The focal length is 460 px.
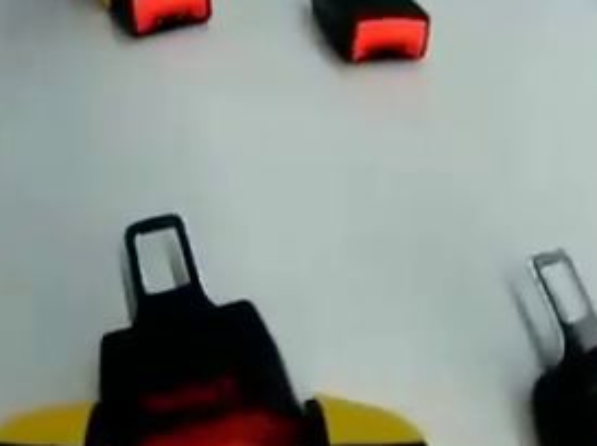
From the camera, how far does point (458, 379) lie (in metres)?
0.139

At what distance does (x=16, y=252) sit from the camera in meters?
0.148

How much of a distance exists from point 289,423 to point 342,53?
187 millimetres

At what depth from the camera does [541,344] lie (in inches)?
5.82

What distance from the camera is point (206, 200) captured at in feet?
0.564

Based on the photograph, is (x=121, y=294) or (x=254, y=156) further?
(x=254, y=156)

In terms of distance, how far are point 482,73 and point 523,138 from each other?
5.4cm

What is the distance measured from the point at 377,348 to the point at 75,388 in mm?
95

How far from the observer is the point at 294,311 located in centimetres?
14.8

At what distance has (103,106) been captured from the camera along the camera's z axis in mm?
201

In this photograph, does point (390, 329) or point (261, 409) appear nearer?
point (261, 409)

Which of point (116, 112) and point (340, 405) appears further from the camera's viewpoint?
point (116, 112)

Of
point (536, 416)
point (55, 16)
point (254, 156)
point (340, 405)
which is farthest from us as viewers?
point (55, 16)

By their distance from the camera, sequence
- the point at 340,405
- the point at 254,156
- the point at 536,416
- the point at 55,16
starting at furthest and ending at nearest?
the point at 55,16
the point at 254,156
the point at 536,416
the point at 340,405

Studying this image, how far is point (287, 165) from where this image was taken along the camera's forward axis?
0.612 ft

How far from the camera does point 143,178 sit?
6.91 inches

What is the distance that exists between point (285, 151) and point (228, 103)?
0.130 feet

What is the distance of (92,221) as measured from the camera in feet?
0.525

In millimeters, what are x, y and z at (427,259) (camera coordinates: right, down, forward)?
(48, 13, 165)

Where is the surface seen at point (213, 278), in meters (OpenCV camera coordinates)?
(-0.028, 0.019, 0.152)

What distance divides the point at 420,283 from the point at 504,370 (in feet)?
0.144

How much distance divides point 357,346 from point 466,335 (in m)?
0.040

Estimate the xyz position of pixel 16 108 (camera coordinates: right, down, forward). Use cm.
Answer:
(-14.1, -5.9, 19.7)
